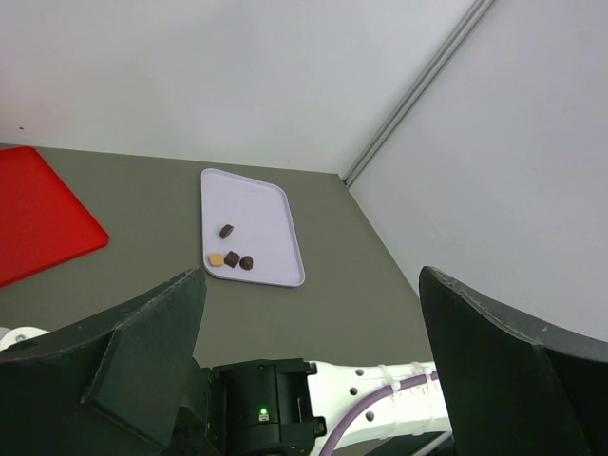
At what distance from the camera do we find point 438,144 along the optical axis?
98.1cm

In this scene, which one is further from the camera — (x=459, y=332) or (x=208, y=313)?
(x=208, y=313)

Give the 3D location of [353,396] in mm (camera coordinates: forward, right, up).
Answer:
(297, 36, -135)

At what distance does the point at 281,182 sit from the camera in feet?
3.293

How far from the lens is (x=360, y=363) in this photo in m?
0.735

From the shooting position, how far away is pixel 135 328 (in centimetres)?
9.2

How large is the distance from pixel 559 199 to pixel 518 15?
1.390 ft

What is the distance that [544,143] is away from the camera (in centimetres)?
78.4

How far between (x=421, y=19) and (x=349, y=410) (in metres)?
0.876

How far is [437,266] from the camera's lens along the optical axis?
0.990 m

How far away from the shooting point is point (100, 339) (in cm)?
7.8

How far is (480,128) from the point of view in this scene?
0.893m

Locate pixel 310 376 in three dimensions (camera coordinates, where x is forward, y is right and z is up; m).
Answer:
(0.302, 0.001, -0.121)

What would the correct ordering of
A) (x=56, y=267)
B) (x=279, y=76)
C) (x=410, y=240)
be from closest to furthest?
(x=56, y=267) → (x=279, y=76) → (x=410, y=240)

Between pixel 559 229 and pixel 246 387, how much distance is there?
0.754 m

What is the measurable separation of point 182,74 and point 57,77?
207 millimetres

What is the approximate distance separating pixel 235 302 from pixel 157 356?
1.945ft

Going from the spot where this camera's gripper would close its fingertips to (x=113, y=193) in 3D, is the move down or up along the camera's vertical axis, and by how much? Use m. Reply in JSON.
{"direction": "up", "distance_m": 0.087}

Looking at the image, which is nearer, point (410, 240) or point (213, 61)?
point (213, 61)

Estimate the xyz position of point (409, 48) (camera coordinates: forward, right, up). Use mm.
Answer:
(910, 250, 444)

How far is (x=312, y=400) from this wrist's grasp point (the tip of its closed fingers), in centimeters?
18.2

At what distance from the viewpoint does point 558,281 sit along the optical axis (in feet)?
2.529

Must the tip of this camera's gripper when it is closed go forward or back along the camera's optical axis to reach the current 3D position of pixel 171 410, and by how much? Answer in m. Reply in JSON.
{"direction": "back", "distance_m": 0.035}

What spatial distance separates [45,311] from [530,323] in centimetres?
60.9

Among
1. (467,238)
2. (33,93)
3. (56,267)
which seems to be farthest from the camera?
(467,238)

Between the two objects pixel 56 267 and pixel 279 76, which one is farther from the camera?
pixel 279 76

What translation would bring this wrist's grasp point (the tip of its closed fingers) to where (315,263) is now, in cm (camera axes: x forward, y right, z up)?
(71.3, 1.5, -6.2)
